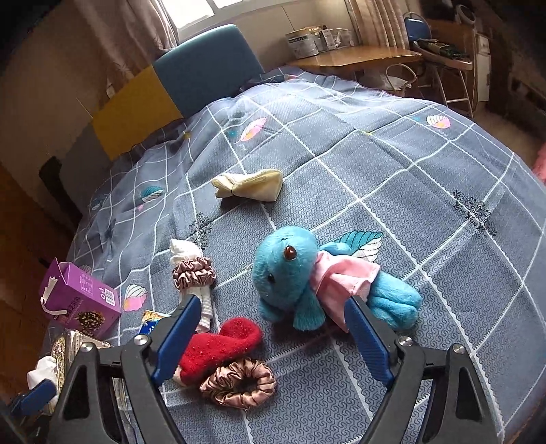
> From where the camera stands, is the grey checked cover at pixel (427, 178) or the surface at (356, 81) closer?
The grey checked cover at pixel (427, 178) is in front.
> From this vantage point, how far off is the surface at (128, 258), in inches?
13.2 inches.
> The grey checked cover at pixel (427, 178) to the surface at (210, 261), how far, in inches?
Best guess: 11.6 inches.
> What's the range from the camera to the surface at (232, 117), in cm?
40.9 centimetres from the camera.
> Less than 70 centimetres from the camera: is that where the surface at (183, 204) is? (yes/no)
yes
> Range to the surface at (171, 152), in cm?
58.8 centimetres from the camera.
